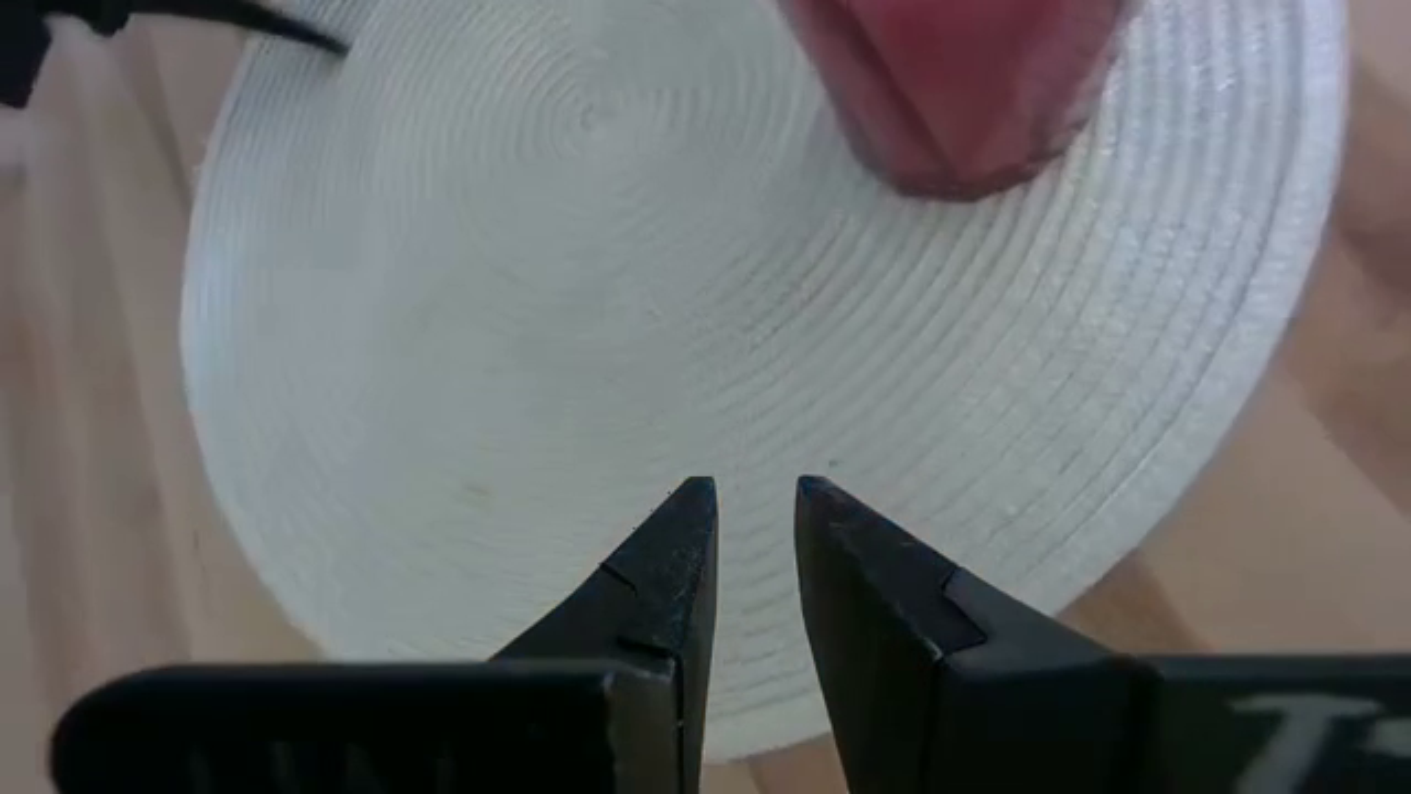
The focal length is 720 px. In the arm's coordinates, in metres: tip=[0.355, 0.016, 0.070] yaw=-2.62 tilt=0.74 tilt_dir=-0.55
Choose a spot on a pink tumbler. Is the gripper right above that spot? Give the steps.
Pink tumbler: pixel (922, 109)
Where the gripper would land: (870, 551)
Offset right in the picture ≈ 0.025 m
Offset up in the picture ≈ 0.091 m
Picture right, in the arm's axes = (cos(yaw), sin(yaw)) = (cos(-2.62), sin(-2.62)) = (-0.867, -0.498)
Picture up, in the arm's axes = (-sin(yaw), cos(yaw)) = (0.498, -0.867)
Move = offset right × picture right + offset up × picture up = 0.025 × (-0.867, -0.498) + 0.091 × (0.498, -0.867) = (0.024, -0.091) m
Goal = tip + move = (0.355, 0.016) + (0.024, -0.091) = (0.379, -0.075) m
Distance to move = √(0.024² + (-0.091)²) = 0.094 m
Lined up (within 0.02 m)? 0.094 ≥ 0.02, so no
